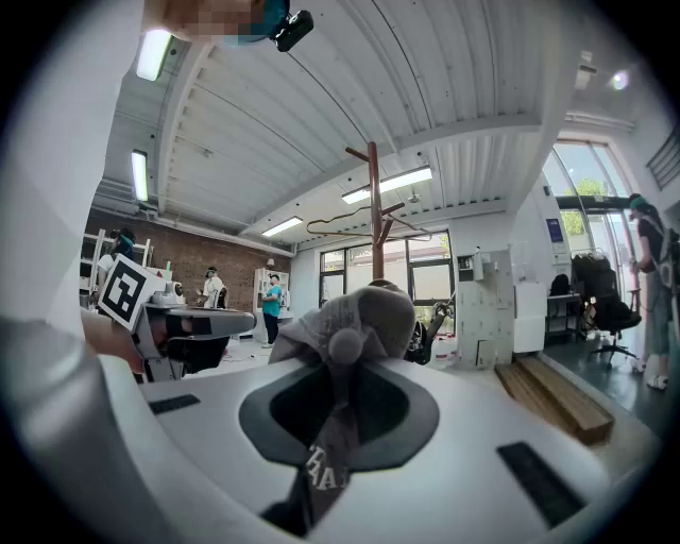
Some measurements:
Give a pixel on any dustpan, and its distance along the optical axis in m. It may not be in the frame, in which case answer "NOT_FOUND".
NOT_FOUND
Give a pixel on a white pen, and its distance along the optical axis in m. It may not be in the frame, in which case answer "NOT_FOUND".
NOT_FOUND
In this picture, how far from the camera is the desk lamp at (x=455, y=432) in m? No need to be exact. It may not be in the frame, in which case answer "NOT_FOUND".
NOT_FOUND
